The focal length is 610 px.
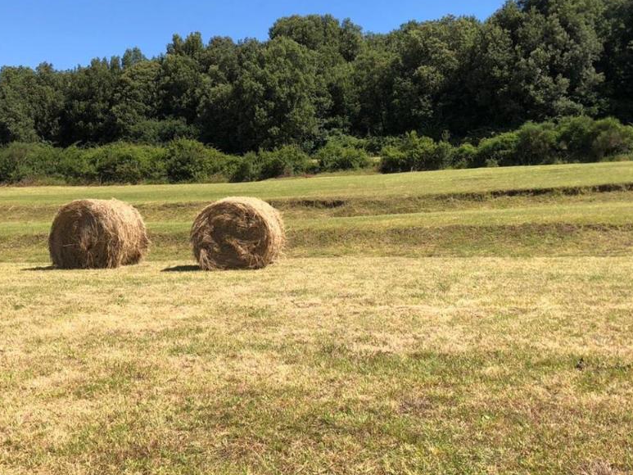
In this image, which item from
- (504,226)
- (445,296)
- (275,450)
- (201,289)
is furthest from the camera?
(504,226)

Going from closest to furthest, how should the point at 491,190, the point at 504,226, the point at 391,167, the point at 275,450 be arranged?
the point at 275,450, the point at 504,226, the point at 491,190, the point at 391,167

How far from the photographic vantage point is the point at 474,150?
44.9 metres

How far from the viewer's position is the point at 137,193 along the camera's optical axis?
1342 inches

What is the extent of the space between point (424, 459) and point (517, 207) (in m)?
18.4

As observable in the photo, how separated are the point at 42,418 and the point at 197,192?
92.0 ft

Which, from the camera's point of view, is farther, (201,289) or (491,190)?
(491,190)

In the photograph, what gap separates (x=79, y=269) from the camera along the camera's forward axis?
15.3m

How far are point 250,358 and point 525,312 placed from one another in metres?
3.74

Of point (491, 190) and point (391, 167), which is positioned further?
point (391, 167)

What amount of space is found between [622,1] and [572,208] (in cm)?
6107

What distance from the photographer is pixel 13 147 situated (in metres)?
61.7

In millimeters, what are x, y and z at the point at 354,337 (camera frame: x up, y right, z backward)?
(-1141, 448, -7060)

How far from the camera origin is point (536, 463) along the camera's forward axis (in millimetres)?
3933

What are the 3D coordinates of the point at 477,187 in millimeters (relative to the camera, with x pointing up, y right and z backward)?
(2088, 6643, -24840)

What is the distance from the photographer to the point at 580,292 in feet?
29.6

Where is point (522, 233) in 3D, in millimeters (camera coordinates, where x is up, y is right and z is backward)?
(103, 5542, -16117)

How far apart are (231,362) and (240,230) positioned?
8.27 meters

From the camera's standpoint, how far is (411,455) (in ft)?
13.6

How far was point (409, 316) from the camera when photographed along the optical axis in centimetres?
807

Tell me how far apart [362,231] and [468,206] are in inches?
231

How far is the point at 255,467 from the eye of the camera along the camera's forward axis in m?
4.13

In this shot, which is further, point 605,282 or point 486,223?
point 486,223
